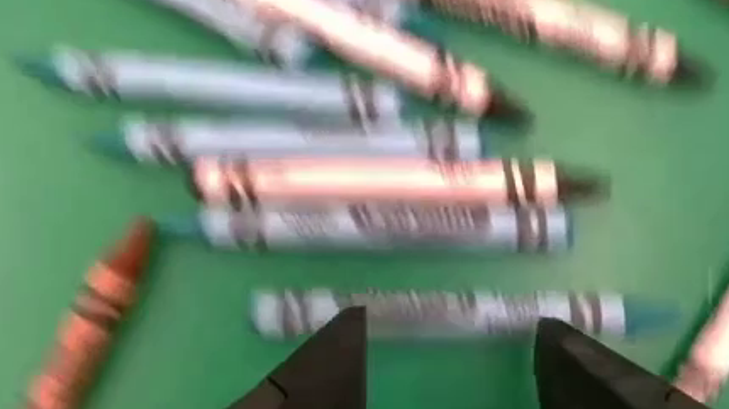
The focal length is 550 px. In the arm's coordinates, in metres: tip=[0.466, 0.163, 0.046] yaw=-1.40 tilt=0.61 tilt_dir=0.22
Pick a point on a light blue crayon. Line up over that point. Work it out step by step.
Light blue crayon: at (443, 309)
Spot straight below the gripper: (447, 348)
Offset right in the image ~ -0.002 m
Offset up in the image ~ 0.008 m
Image right, in the arm's axes = (cos(yaw), sin(yaw)) = (cos(-1.40), sin(-1.40)) = (0.170, -0.985)
Image up, in the arm's axes = (-sin(yaw), cos(yaw)) = (0.985, 0.170)
Move = offset right * image right + offset up * image up = -0.002 * (0.170, -0.985) + 0.008 * (0.985, 0.170) = (0.008, 0.003) m
Target = tip + move = (0.466, 0.163) + (0.008, 0.003) = (0.474, 0.166) m
Distance to move = sqrt(0.008**2 + 0.003**2) = 0.009 m
Lined up before moving (within 0.02 m)? 0.009 < 0.02, so yes
